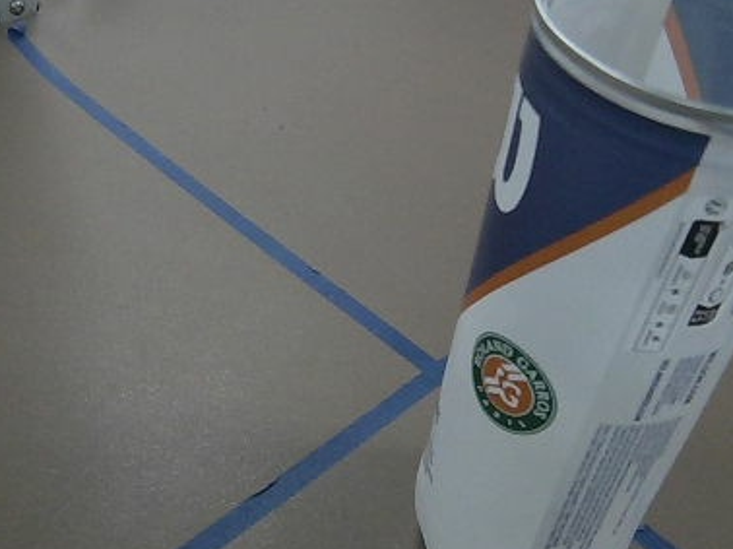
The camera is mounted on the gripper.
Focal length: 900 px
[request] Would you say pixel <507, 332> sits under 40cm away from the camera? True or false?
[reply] True
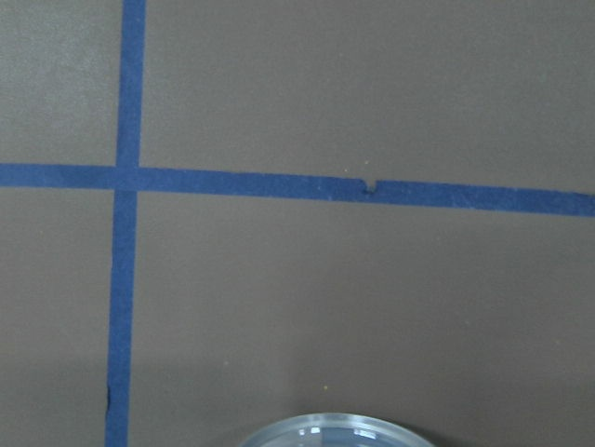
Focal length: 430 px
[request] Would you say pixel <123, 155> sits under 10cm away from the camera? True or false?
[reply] False
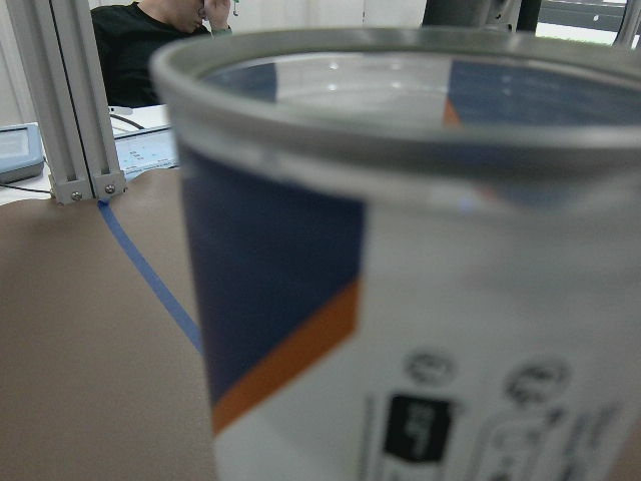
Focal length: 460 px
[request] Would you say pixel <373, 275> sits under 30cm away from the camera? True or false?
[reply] True
